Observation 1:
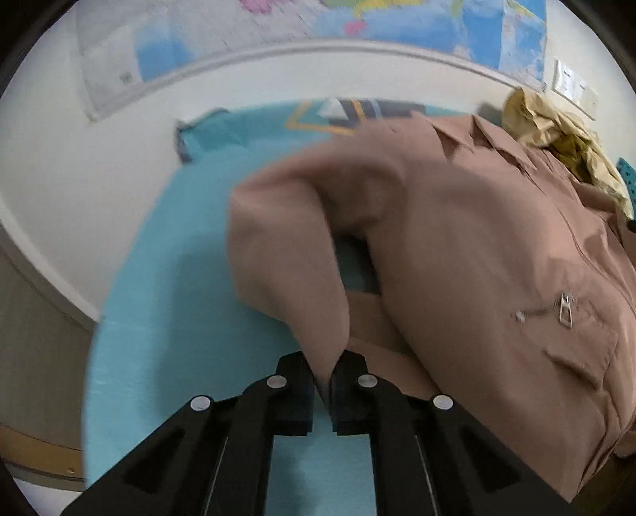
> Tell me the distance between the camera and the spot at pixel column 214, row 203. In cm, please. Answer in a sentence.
It's 23.2 cm away.
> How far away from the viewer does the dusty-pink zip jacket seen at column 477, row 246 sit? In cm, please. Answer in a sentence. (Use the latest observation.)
It's roughly 11.9 cm from the lens.
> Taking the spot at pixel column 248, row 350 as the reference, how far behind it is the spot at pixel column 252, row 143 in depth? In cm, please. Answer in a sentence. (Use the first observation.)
The gap is 20.9 cm.
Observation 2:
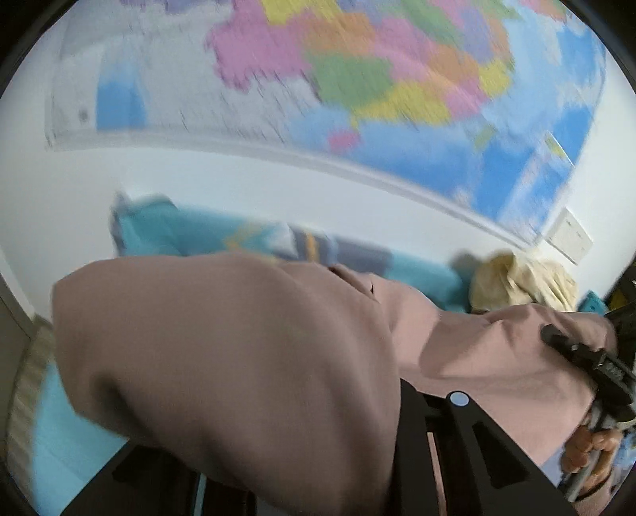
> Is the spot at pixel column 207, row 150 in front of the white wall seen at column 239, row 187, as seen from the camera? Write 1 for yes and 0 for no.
1
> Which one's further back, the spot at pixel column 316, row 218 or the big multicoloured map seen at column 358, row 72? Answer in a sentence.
The spot at pixel column 316, row 218 is further away.
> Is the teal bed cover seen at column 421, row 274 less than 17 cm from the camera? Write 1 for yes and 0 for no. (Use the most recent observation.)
0
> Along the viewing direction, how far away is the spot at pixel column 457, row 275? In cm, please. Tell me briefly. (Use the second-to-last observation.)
About 11.4 cm.
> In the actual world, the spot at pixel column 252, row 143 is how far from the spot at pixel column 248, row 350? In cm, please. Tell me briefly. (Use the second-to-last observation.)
Best guess: 34.0 cm.
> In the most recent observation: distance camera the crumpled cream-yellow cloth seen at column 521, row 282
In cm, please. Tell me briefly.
27.4 cm from the camera.
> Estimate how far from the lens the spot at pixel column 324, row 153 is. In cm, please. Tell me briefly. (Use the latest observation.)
26.0 cm, roughly.
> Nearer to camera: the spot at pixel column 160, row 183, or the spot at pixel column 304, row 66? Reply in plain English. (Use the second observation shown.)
The spot at pixel column 304, row 66, by the look of it.
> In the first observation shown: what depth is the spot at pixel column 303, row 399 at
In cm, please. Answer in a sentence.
It's roughly 7.3 cm from the lens.
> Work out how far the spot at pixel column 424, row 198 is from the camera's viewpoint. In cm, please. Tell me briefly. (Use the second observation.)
About 29.8 cm from the camera.
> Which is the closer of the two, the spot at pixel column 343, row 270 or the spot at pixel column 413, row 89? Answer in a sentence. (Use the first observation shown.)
The spot at pixel column 343, row 270 is closest.
